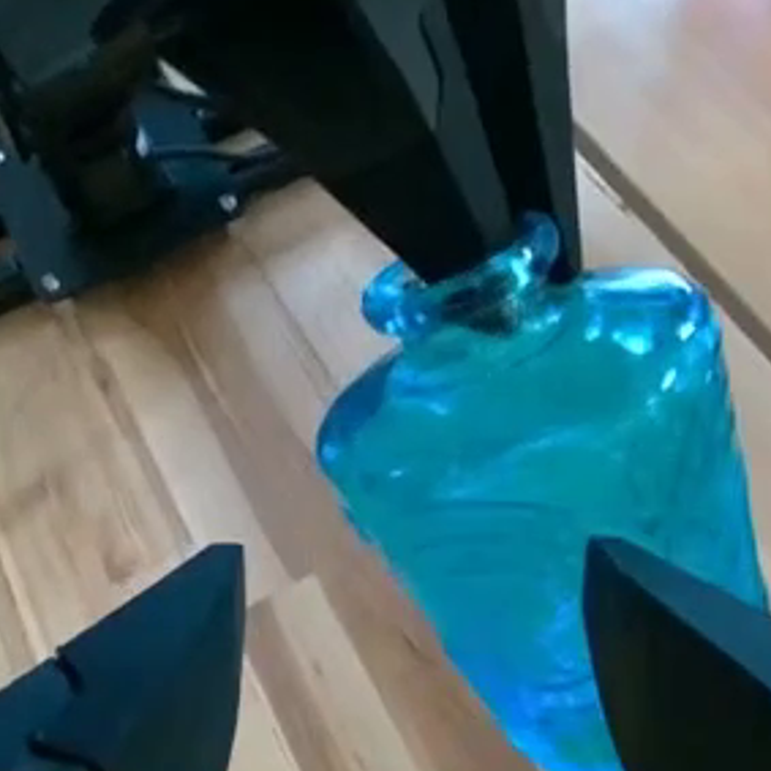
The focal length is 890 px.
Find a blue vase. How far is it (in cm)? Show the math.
Location: (529, 434)
Opposite edges: (415, 595), (722, 373)
Size in the image = sqrt((722 - 415)**2 + (595 - 373)**2) = 379 px
True size ~ 5.8 cm
Distance from the camera = focal length * true size / size in the image = 890 * 5.8 / 379 = 13.6 cm
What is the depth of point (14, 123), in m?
0.406
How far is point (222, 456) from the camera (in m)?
0.448
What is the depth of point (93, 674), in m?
0.069
